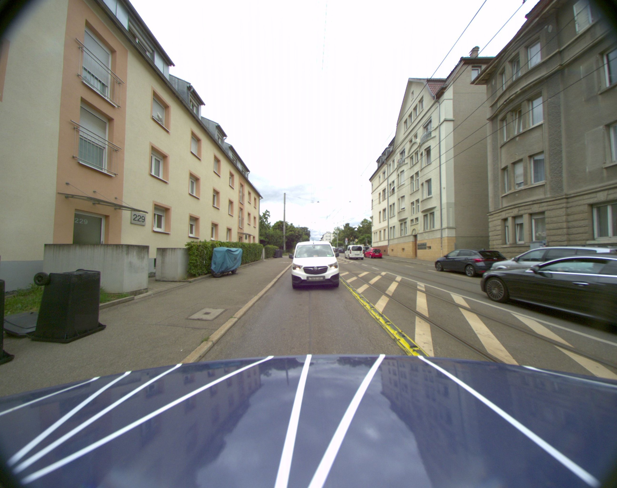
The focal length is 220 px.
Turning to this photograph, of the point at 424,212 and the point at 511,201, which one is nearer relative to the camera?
the point at 511,201

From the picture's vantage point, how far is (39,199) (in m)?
5.86

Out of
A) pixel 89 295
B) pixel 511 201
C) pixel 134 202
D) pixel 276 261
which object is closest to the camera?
pixel 89 295

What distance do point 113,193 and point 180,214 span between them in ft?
13.5

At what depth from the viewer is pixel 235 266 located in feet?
34.6

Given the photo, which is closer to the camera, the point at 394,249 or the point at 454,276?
the point at 454,276

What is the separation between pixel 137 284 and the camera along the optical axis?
5981 mm

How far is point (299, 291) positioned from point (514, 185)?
14.5m

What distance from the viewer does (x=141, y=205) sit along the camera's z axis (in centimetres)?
941

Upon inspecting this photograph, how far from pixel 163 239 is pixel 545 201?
19548 mm

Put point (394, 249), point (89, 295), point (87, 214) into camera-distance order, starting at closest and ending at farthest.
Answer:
point (89, 295) → point (87, 214) → point (394, 249)

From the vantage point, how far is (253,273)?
12.7 m

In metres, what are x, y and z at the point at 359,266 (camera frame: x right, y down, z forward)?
(4.18, 1.72, 18.38)

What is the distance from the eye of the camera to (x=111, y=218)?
798cm

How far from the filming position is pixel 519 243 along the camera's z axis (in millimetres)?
12838

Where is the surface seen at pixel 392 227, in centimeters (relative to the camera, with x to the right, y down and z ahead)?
(1216, -273, 3171)

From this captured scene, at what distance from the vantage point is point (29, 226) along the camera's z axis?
223 inches

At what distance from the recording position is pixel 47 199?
603 centimetres

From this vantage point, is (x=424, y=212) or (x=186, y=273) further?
(x=424, y=212)

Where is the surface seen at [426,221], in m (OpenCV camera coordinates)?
(12.31, -2.65, 22.84)

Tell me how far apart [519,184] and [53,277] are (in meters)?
20.6

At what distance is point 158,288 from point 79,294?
4.53 metres

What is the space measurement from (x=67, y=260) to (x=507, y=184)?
2089 centimetres
